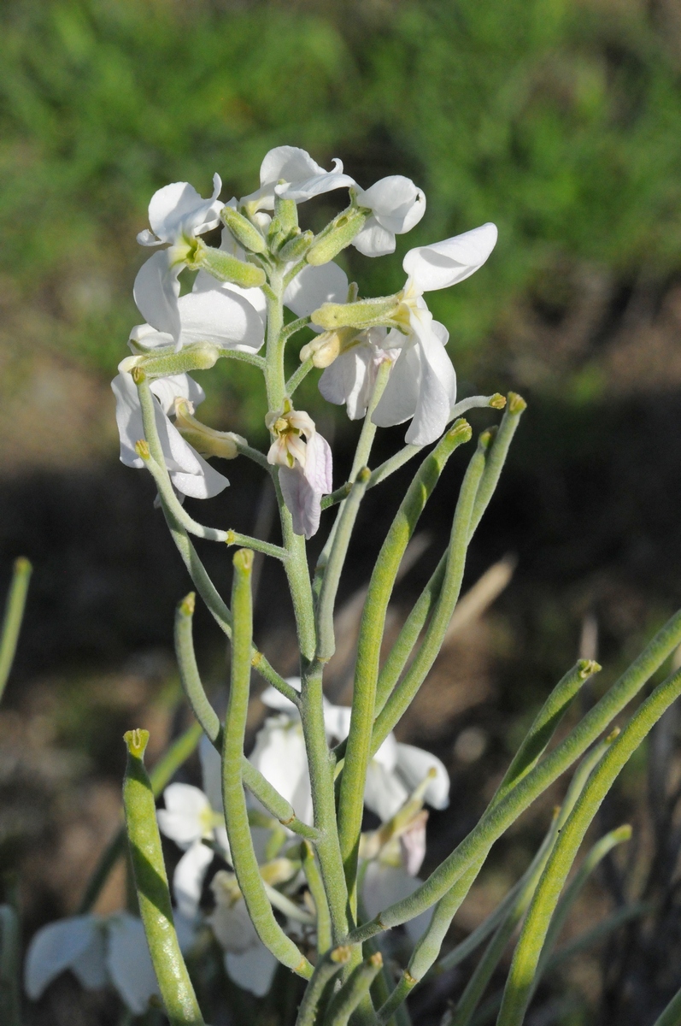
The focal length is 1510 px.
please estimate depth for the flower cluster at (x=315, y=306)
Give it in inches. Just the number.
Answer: 7.8
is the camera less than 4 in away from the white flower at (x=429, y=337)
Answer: no
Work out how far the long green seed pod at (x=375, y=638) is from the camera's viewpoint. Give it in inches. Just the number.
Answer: 7.3
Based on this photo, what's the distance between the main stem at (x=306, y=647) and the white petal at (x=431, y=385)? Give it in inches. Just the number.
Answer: 1.4
